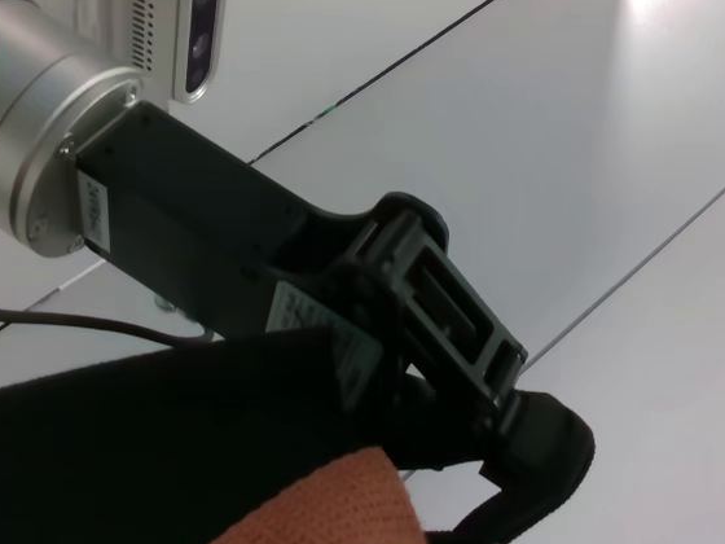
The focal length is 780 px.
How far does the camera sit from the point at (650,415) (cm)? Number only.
55.0

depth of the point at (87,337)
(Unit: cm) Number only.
74.2

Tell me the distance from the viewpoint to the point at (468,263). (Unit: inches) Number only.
27.2

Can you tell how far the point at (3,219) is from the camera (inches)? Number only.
8.7

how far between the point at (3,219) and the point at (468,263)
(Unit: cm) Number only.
50.8

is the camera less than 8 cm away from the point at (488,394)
no

